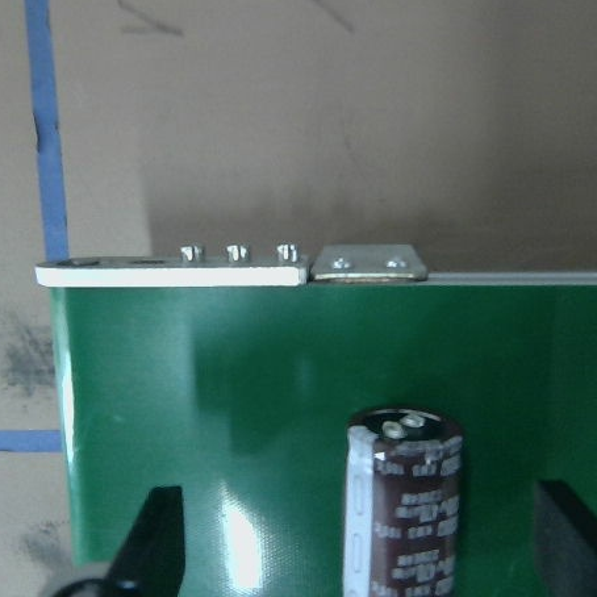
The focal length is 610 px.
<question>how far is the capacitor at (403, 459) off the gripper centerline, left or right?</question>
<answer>right: 1.3 cm</answer>
